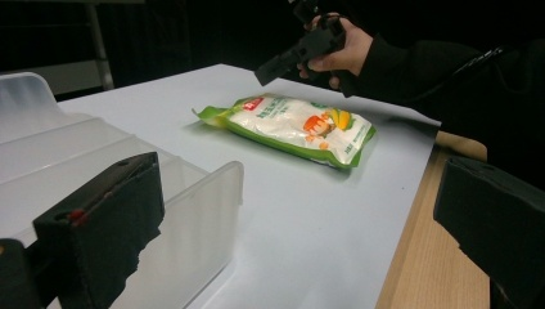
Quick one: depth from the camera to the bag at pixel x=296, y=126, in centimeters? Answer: Around 34.6 centimeters.
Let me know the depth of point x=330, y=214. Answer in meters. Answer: Around 0.252 meters.
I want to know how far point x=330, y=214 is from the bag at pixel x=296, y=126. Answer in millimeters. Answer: Around 131 millimeters.
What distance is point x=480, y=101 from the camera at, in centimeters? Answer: Around 34.0 centimeters.
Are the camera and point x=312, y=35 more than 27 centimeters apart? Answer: Yes.
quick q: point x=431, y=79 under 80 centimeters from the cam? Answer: Yes.
